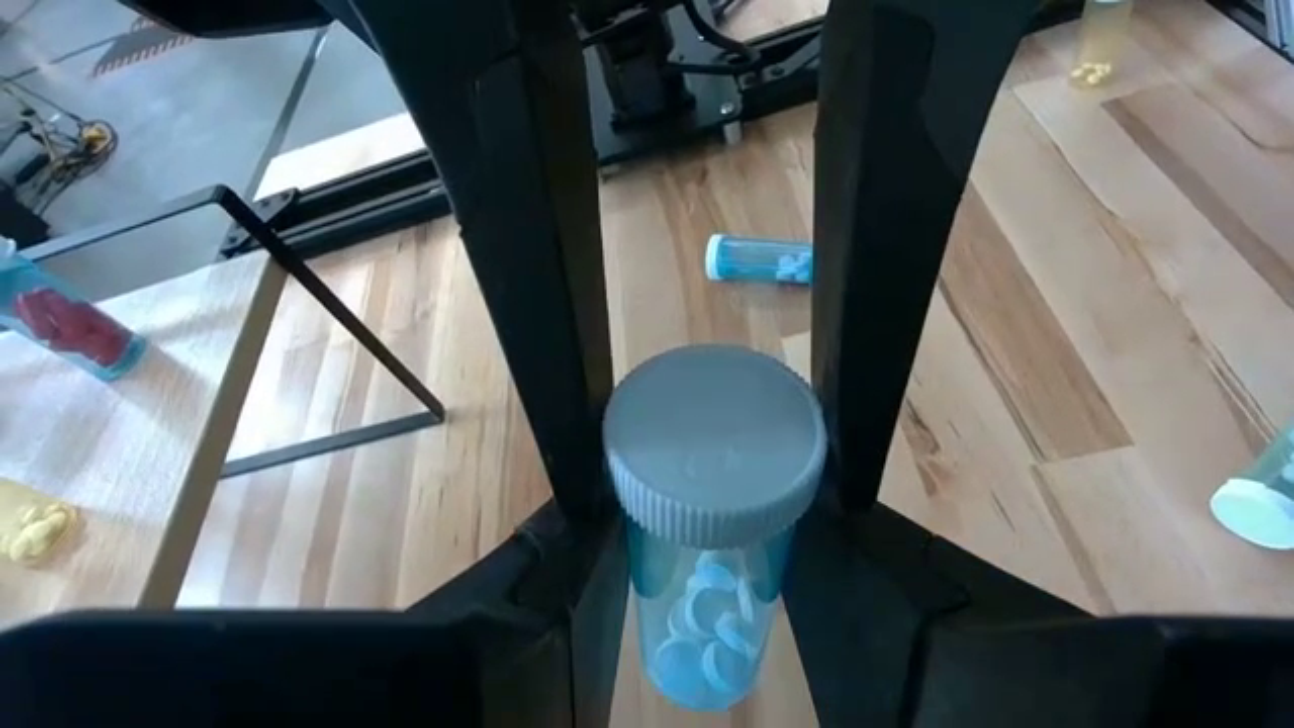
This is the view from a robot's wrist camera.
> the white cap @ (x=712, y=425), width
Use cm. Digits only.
2.7
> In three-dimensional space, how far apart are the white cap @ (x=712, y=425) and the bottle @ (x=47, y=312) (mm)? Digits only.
281
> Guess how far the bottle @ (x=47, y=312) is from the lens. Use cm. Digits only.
23.9
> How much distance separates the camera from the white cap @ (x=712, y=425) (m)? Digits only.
0.081
